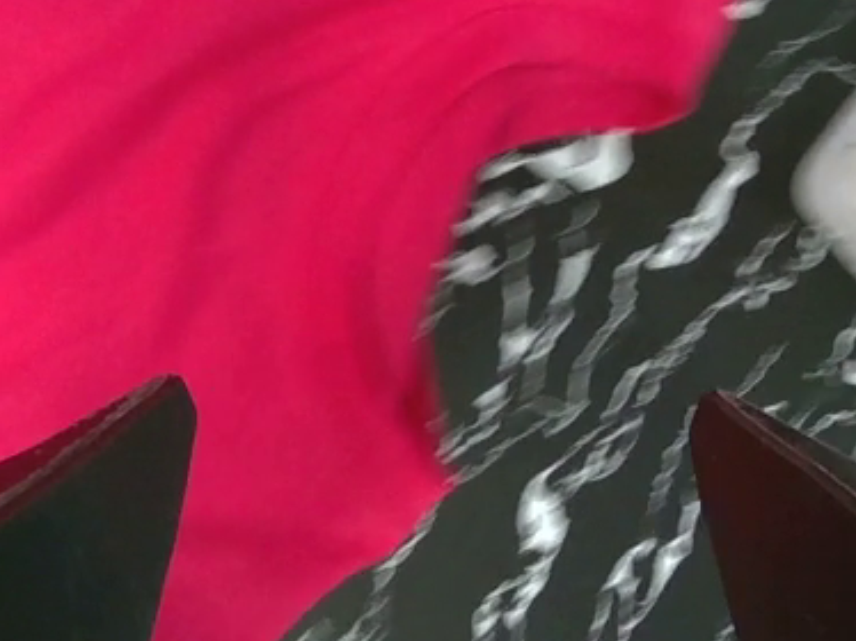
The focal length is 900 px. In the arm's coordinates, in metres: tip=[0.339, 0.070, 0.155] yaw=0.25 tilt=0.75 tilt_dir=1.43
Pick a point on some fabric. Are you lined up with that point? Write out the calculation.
Fabric: pixel (122, 53)
Going straight down, the gripper lands at: (287, 278)
Error right in the picture ~ -0.044 m
Error up in the picture ~ 0.066 m
Picture right, in the arm's axes = (cos(yaw), sin(yaw)) = (cos(0.25), sin(0.25)) = (0.969, 0.247)
Picture up, in the arm's axes = (-sin(yaw), cos(yaw)) = (-0.247, 0.969)
Move = error right * picture right + error up * picture up = -0.044 * (0.969, 0.247) + 0.066 * (-0.247, 0.969) = (-0.059, 0.053) m
Target = tip + move = (0.339, 0.070) + (-0.059, 0.053) = (0.280, 0.123) m
Distance to move = sqrt((-0.059)**2 + 0.053**2) = 0.079 m
Lined up (within 0.02 m)? 0.079 >= 0.02, so no
